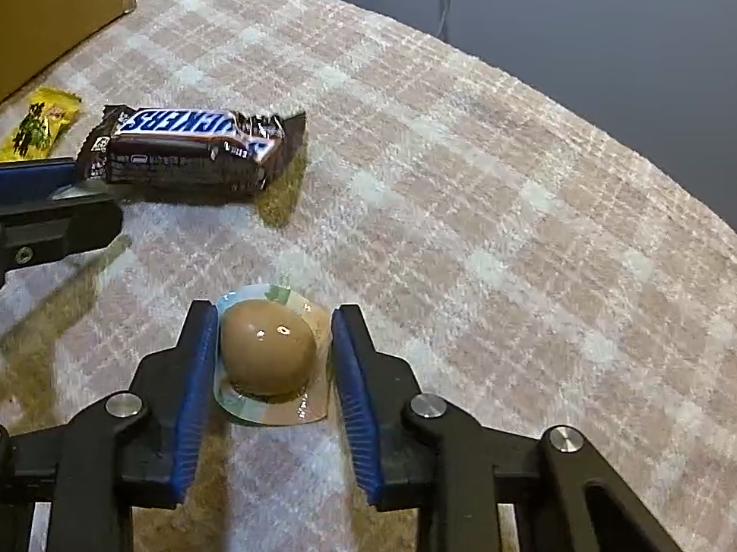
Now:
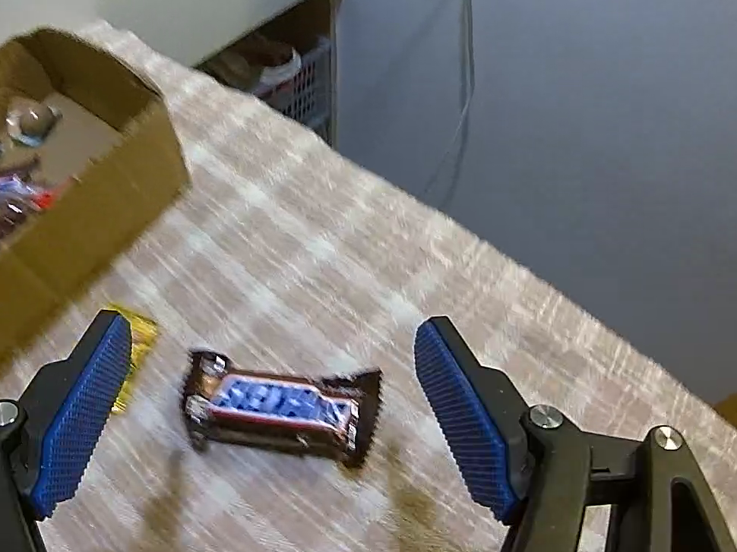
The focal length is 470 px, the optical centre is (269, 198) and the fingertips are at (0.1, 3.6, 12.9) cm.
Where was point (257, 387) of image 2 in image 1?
[168, 114]
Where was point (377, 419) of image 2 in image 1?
[301, 168]
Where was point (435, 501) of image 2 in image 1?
[376, 266]
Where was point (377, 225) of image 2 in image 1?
[311, 18]
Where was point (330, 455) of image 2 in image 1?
[245, 197]
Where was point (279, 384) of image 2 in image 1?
[192, 111]
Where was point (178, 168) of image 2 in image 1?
out of view
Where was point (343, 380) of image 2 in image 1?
[263, 120]
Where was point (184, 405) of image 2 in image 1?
[90, 156]
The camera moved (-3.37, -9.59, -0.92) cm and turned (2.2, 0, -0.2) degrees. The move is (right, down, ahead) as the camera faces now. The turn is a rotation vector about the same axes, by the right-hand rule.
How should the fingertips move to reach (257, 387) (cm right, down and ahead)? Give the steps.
Same point in image 1: (168, 114)
Lens distortion: small
Corrected for the turn = (168, 114) rotated by (-2.2, 0, 0.2) degrees = (169, 132)
Shift in y = 132 - 387 = -255 px
Pixels from centre = 132 - 198 = -66 px
Depth = (focal length * move down - pixels from centre * move ahead) / shift = (470 * (-9.59) - (-66) * (-0.92)) / (-255) = (-4507.3 - 60.72) / (-255) = -4568.02 / (-255) = 17.9 cm
Right of the camera: about -0.5 cm
Down from the camera: about 7.6 cm
Offset = (right, down, depth) - fingertips = (-0.5, 7.6, 17.9) - (0.1, 3.6, 12.9) = (-0.6, 4.0, 5.0) cm
If I closed now, would that point be between the fingertips? no
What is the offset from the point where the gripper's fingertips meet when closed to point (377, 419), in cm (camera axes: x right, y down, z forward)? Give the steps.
Same point in image 1: (301, 168)
Lens distortion: too large to triangulate
Depth: about 17.0 cm
Right of the camera: about 4.3 cm
Down from the camera: about 8.9 cm
Offset = (right, down, depth) - fingertips = (4.3, 8.9, 17.0) - (0.1, 3.6, 12.9) = (4.2, 5.3, 4.1) cm
If I closed now, would that point be between the fingertips? no
